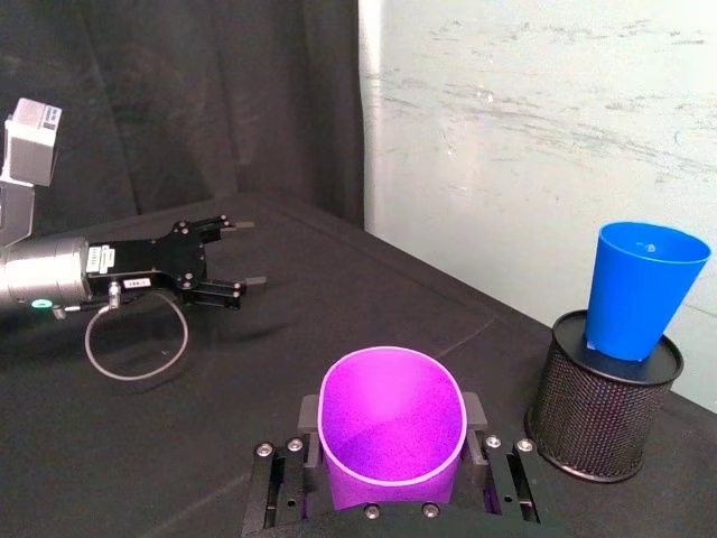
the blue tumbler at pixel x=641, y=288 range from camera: 26 centimetres
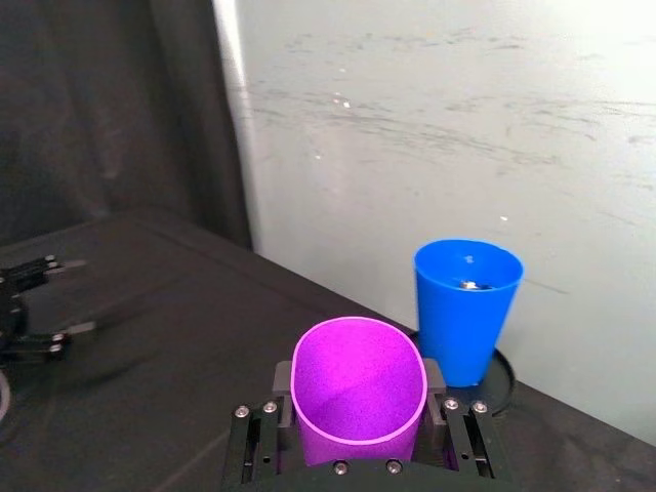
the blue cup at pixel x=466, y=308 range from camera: 22 centimetres
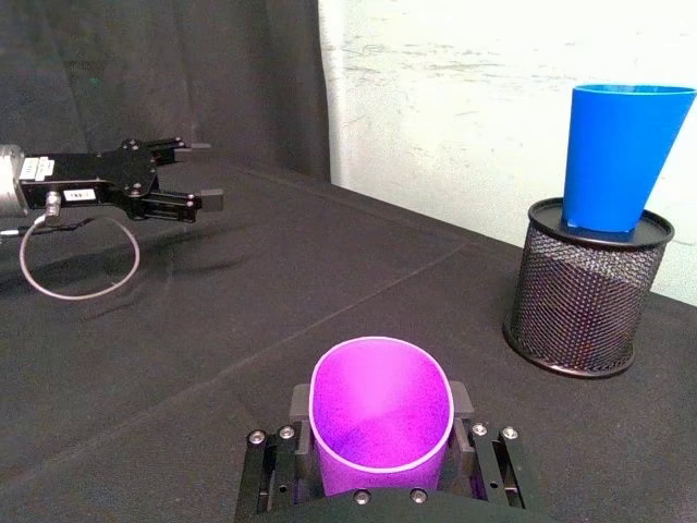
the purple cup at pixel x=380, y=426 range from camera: 18 centimetres
